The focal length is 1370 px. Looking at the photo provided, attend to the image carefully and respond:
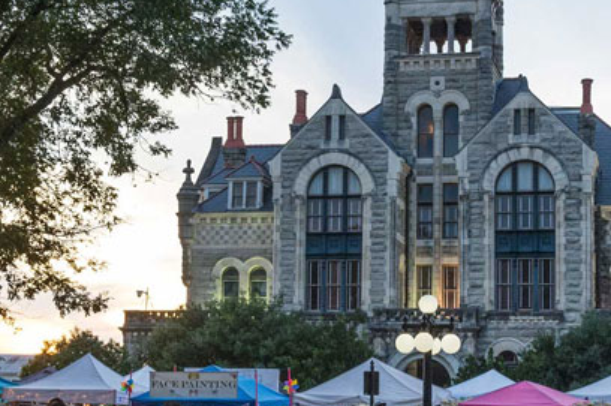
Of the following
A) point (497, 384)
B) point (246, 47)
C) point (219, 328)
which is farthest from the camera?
point (219, 328)

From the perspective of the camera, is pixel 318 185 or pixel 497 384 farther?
pixel 318 185

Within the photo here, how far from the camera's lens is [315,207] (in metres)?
58.1

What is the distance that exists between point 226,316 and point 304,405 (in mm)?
19203

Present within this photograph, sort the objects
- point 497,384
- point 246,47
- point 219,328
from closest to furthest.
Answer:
point 246,47 → point 497,384 → point 219,328

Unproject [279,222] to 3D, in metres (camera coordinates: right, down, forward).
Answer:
(-1.10, 0.82, 58.10)

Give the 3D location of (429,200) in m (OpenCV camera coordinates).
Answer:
(5.29, -0.12, 58.52)

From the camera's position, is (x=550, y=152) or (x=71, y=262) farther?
(x=550, y=152)

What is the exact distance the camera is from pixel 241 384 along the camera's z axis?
26.7 meters

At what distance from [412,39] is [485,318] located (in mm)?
13814

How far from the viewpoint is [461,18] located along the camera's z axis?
193 feet

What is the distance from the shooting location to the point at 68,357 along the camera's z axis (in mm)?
59136

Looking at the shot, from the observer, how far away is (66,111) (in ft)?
79.1

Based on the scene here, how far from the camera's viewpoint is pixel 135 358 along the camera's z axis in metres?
55.4

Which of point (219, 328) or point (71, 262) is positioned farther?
point (219, 328)

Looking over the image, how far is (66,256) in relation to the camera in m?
24.8

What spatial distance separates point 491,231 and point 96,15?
34.7m

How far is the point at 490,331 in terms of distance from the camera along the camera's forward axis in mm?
54511

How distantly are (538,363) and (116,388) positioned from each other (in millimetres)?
21804

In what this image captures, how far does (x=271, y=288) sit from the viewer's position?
196 feet

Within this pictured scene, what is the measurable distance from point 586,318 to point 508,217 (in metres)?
6.77

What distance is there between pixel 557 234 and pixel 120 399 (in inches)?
1090

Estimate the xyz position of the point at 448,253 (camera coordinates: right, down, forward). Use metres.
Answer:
(6.05, 2.16, 57.79)
